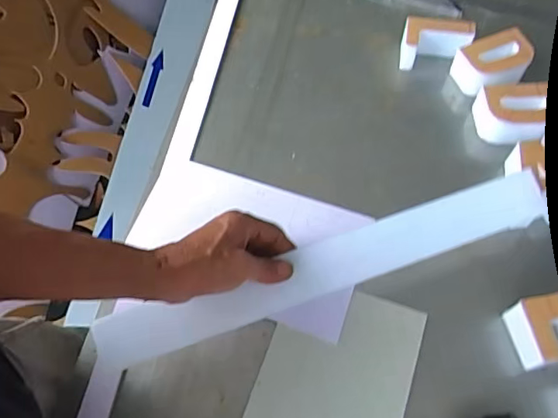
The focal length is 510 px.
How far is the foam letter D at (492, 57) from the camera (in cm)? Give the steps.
Edges: (450, 76), (533, 46)
Real size ≈ 10.8 cm
Size in pixels = √((533 - 450)² + (76 - 46)²) = 88 px
Distance from the camera = focal length × real size / size in pixels = 510 × 10.8 / 88 = 62.6 cm
